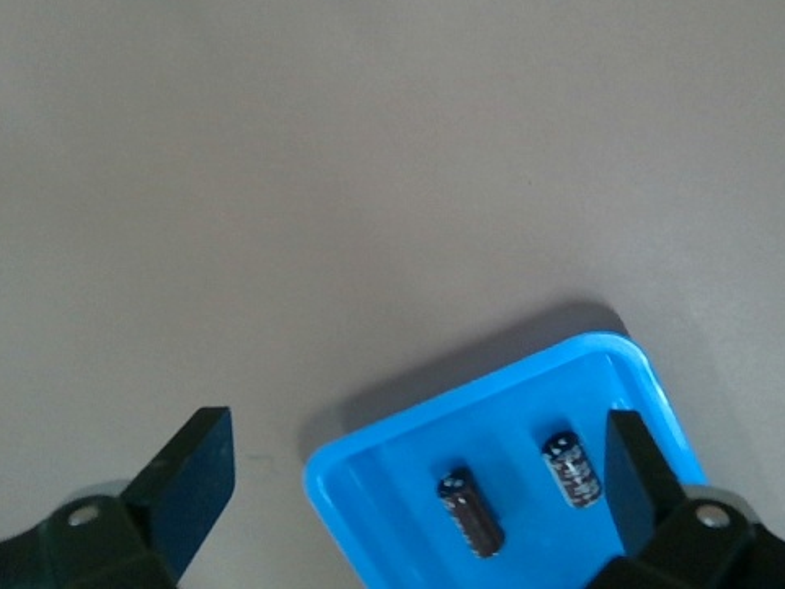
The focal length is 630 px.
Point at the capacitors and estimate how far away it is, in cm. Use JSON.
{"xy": [472, 509], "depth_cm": 45.8}
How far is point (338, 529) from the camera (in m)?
0.462
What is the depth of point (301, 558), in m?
0.509
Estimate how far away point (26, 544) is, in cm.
10.3
